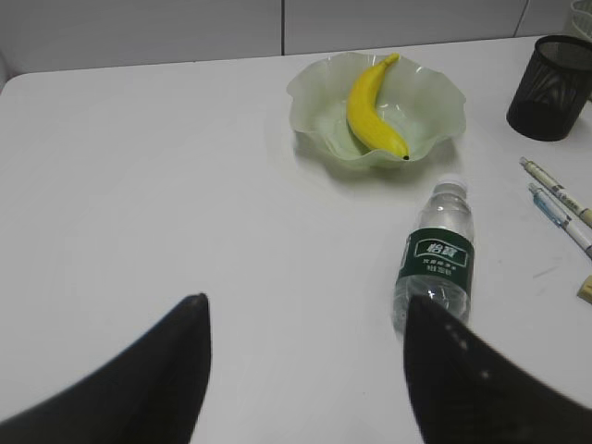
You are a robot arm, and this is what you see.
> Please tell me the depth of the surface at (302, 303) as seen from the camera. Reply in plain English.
39.1 centimeters.
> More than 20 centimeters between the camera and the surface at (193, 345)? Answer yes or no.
no
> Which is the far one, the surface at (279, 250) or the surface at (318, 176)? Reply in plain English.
The surface at (318, 176) is deeper.
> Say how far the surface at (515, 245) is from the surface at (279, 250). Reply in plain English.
Estimated: 22.8 centimeters.
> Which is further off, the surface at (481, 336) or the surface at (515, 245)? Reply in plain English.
The surface at (515, 245), by depth.
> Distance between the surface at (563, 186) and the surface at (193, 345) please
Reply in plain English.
Close to 51.8 centimeters.
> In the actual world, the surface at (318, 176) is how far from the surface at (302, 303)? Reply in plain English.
Close to 16.7 centimeters.
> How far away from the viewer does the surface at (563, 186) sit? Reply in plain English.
50.7 centimeters or so.
